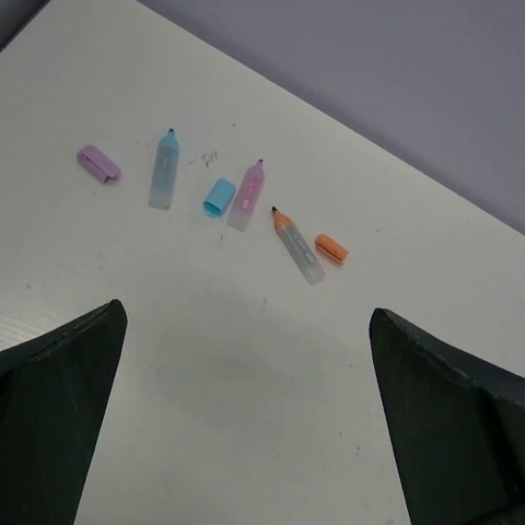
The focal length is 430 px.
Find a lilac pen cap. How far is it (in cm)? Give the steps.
Location: (94, 161)
Endpoints: (81, 150), (115, 180)
Size in the image = sqrt((115 - 81)^2 + (180 - 150)^2) = 45 px
Real size: about 4.5 cm
Distance = focal length * real size / size in the image = 430 * 4.5 / 45 = 43.0 cm
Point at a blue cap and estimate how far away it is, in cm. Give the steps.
Location: (218, 199)
Endpoints: (208, 216), (228, 182)
Size in the image = sqrt((228 - 208)^2 + (216 - 182)^2) = 39 px
Real size: about 4.6 cm
Distance = focal length * real size / size in the image = 430 * 4.6 / 39 = 50.7 cm
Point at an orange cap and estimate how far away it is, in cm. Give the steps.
Location: (327, 246)
Endpoints: (316, 238), (344, 258)
Size in the image = sqrt((344 - 316)^2 + (258 - 238)^2) = 34 px
Real size: about 4.3 cm
Distance = focal length * real size / size in the image = 430 * 4.3 / 34 = 54.4 cm
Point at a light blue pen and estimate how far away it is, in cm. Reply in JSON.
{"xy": [167, 152], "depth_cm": 49.4}
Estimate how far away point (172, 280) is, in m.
0.447
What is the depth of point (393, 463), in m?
0.473
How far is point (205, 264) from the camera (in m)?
0.468
